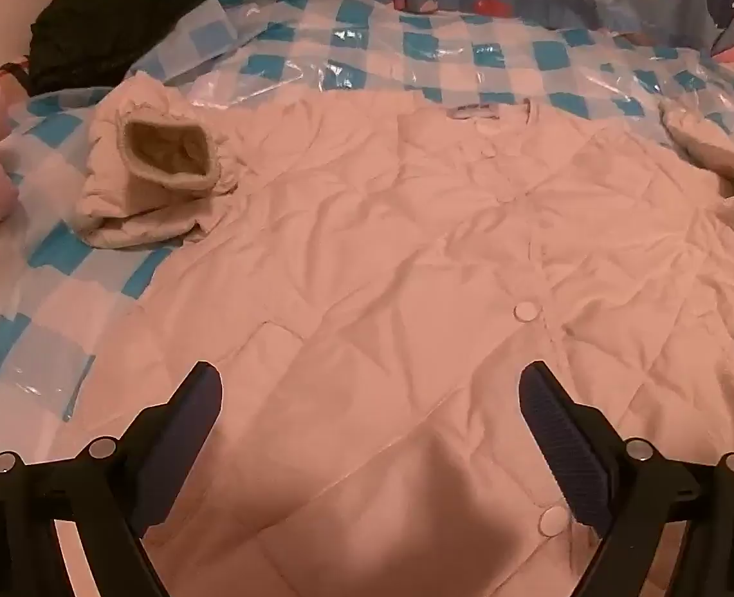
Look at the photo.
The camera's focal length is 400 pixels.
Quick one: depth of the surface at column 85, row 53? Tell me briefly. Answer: Roughly 0.370 meters.
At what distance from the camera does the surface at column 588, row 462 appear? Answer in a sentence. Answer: The depth is 0.072 meters.
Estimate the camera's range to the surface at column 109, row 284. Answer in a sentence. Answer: I'd estimate 0.253 meters.
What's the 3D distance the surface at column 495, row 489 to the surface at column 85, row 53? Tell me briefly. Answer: About 0.643 meters apart.
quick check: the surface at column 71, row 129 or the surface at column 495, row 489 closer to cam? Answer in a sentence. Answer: The surface at column 495, row 489 is in front.
